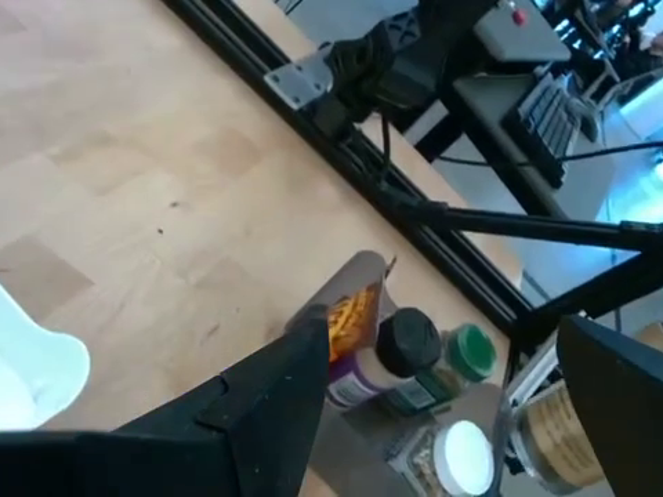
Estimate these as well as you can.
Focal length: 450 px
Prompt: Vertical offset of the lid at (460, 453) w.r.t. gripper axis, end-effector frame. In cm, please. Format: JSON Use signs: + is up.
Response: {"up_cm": -16.0}

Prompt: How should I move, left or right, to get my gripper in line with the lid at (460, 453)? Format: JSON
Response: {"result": "right"}

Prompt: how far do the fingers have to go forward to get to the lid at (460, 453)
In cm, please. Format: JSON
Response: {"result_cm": 12.6}

